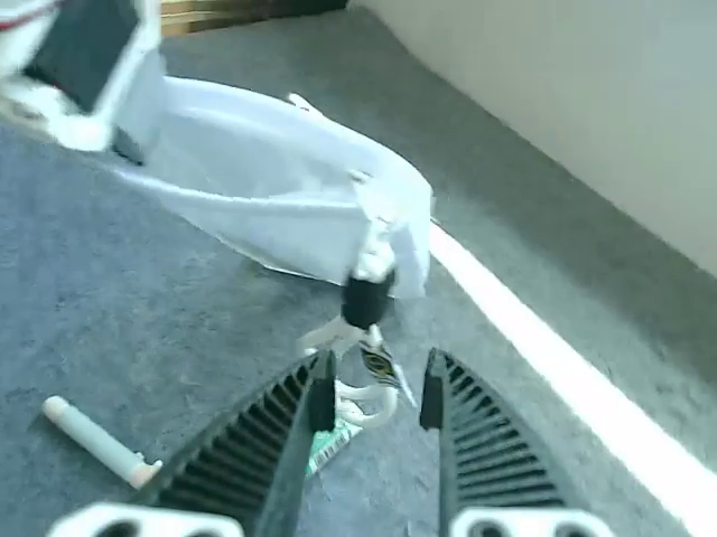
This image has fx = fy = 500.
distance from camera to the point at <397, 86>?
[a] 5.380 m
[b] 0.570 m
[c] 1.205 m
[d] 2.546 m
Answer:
[b]
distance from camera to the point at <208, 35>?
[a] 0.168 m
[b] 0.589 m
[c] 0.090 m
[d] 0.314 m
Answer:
[b]
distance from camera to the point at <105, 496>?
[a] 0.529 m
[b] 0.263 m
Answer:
[b]
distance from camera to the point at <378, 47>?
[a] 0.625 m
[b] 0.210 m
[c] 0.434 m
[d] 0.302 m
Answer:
[a]
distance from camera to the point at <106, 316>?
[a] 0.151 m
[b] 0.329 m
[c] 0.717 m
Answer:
[b]
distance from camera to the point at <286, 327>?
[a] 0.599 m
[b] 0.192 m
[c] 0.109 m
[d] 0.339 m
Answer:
[d]
